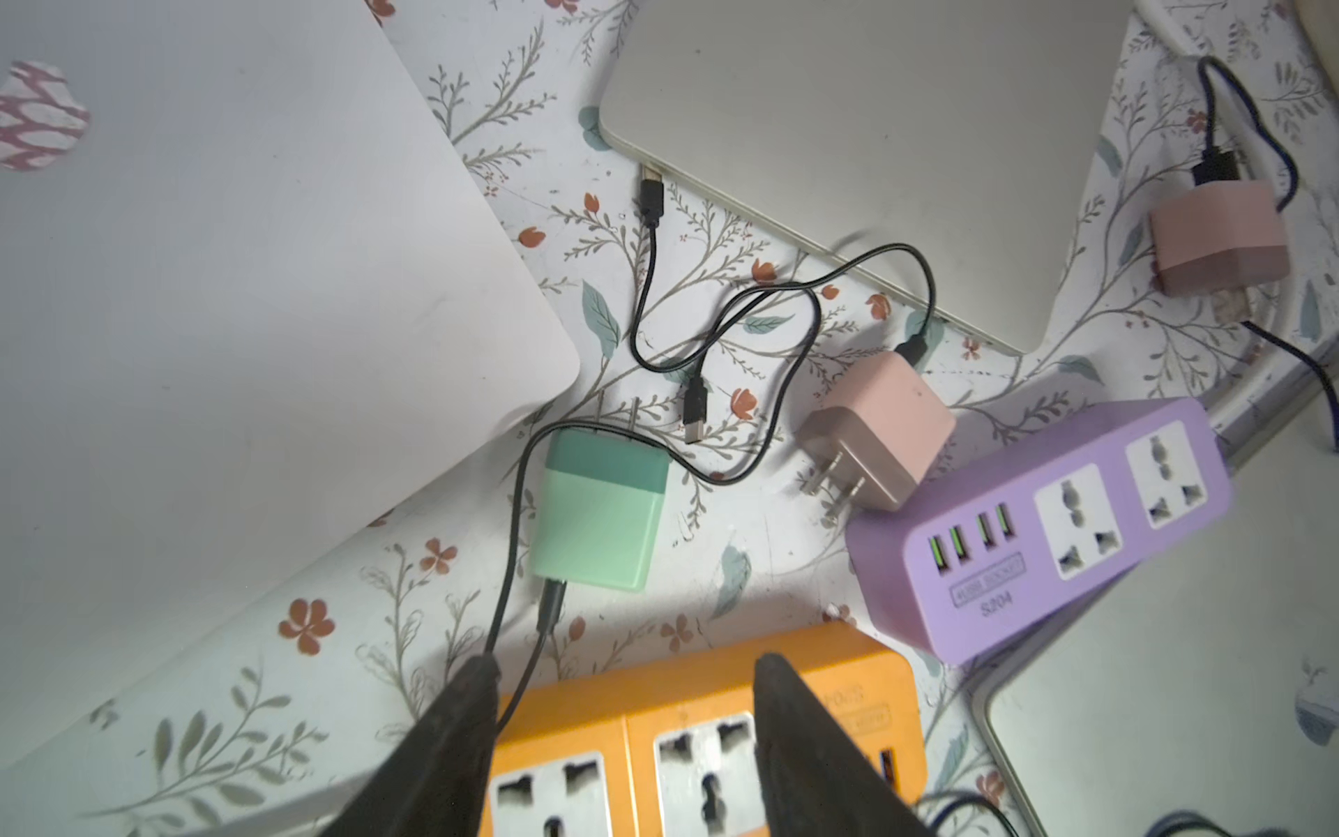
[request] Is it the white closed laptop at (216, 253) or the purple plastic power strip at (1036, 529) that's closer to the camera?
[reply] It looks like the white closed laptop is nearer.
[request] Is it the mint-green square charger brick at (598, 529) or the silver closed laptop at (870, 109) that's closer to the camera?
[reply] It looks like the mint-green square charger brick is nearer.
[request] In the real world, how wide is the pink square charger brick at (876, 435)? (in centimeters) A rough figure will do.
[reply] Best guess: 5cm.
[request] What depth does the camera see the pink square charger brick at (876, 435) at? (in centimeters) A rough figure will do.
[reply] 17cm from the camera.
